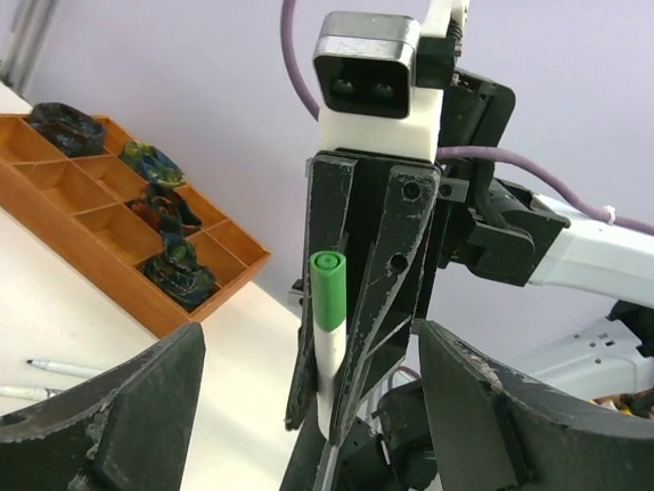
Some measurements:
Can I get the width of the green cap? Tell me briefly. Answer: 1.2 cm
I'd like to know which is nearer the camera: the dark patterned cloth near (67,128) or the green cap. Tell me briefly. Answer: The green cap.
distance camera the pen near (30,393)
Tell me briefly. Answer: Somewhere near 35.5 cm.
